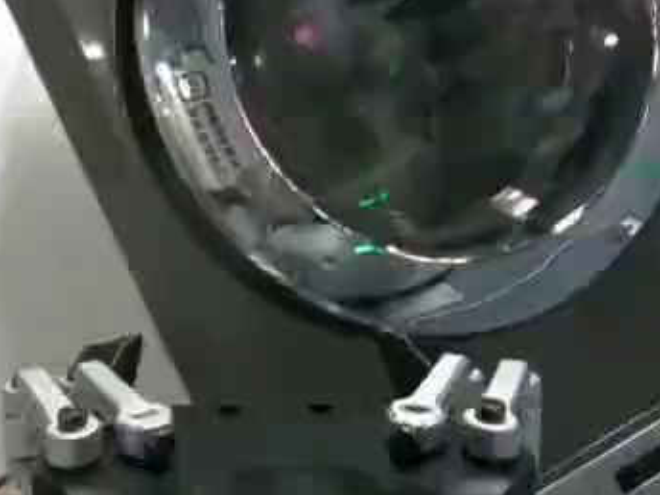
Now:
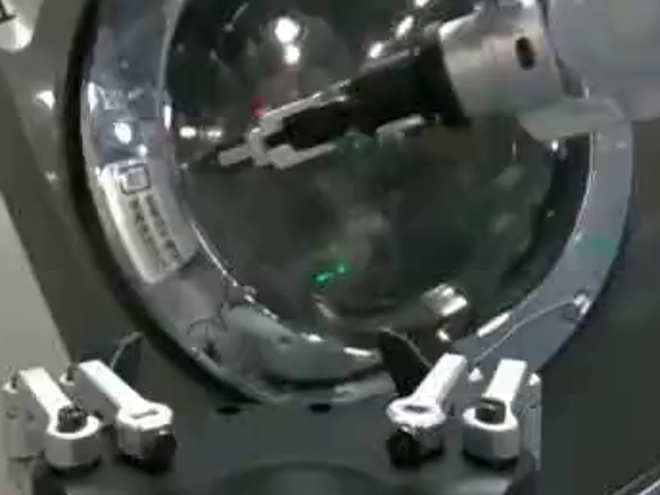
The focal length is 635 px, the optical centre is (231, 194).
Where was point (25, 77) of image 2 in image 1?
out of view
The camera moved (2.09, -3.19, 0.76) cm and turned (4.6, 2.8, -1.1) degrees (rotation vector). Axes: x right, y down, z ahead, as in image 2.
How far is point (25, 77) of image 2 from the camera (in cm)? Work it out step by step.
In image 1: out of view, so can't triangulate
Depth by eye ≈ 54.5 cm
